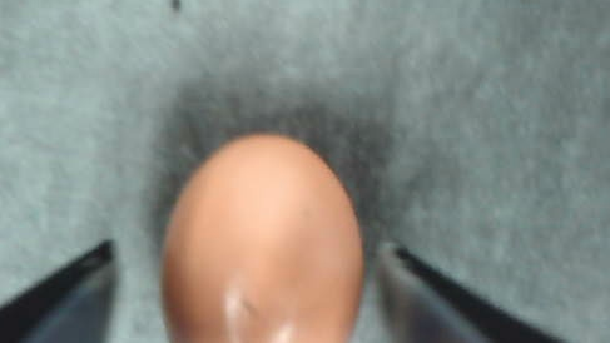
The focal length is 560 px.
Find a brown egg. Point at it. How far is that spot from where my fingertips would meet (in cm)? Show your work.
Where the fingertips would meet: at (248, 254), depth ~ 13.4 cm
Brown egg: at (262, 273), depth ~ 10.7 cm
Forward = object depth - fingertip depth = 10.7 - 13.4 = -2.7 cm
Right of the fingertips ~ 0.3 cm
Down from the fingertips ~ -0.2 cm
Distance = sqrt(forward**2 + right**2 + down**2) = sqrt((-2.7)**2 + 0.3**2 + (-0.2)**2) = 2.7 cm
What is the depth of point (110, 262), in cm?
12.0
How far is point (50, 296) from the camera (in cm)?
10.0
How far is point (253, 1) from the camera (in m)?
0.14
